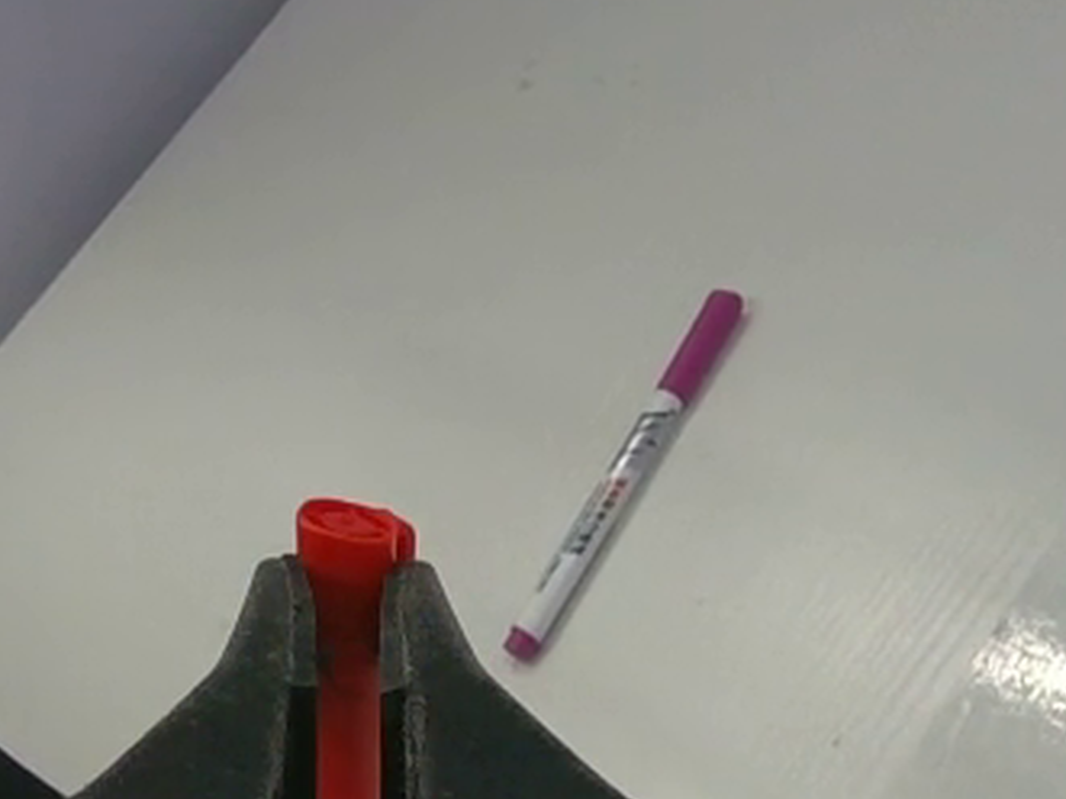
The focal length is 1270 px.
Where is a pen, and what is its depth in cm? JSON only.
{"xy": [716, 323], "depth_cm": 42.0}
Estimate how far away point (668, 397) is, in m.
0.416
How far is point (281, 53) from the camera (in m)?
0.711
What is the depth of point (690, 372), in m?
0.417
